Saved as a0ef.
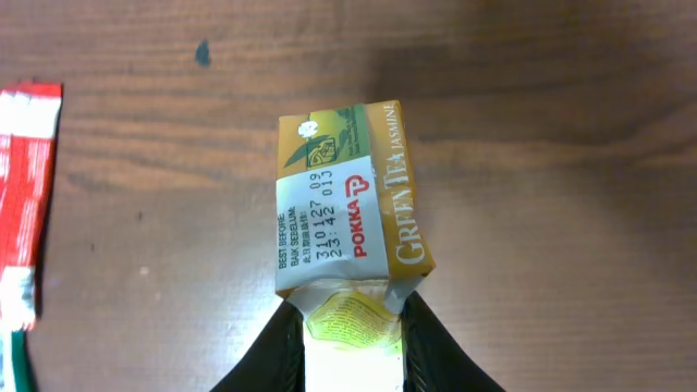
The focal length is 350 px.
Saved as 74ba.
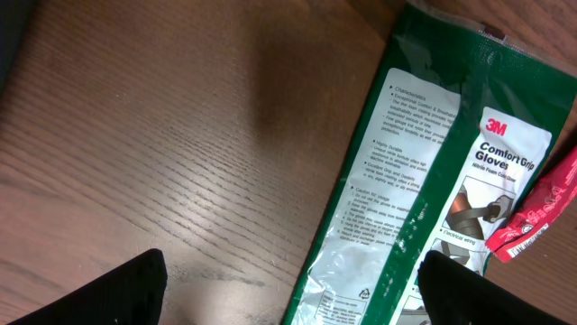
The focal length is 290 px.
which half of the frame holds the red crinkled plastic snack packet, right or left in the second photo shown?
Right
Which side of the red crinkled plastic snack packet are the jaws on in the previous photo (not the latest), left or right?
Right
